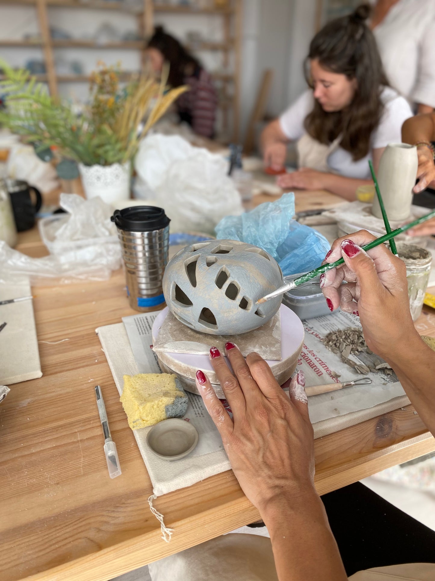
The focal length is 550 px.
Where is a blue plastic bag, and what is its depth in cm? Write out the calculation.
Location: (277, 235)
Opposite edges: (222, 218), (324, 254)
Size in the image = √((324 − 222)² + (254 − 218)²) = 108 px
Real size ≈ 18.0 cm
Distance from the camera = focal length × real size ÷ size in the image = 550 × 18.0 ÷ 108 = 91.7 cm
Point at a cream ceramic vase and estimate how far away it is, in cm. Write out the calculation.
Location: (396, 181)
Opposite edges: (390, 221), (402, 143)
Size in the image = √((402 − 390)² + (221 − 143)²) = 79 px
Real size ≈ 15.3 cm
Distance from the camera = focal length × real size ÷ size in the image = 550 × 15.3 ÷ 79 = 106.5 cm
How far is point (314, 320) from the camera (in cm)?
88.6
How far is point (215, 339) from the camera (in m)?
0.731
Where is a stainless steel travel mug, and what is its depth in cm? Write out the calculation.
Location: (144, 253)
Opposite edges: (140, 206), (147, 310)
Size in the image = √((147 − 140)² + (310 − 206)²) = 104 px
Real size ≈ 16.9 cm
Distance from the camera = focal length × real size ÷ size in the image = 550 × 16.9 ÷ 104 = 89.4 cm
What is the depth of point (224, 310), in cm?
69.2
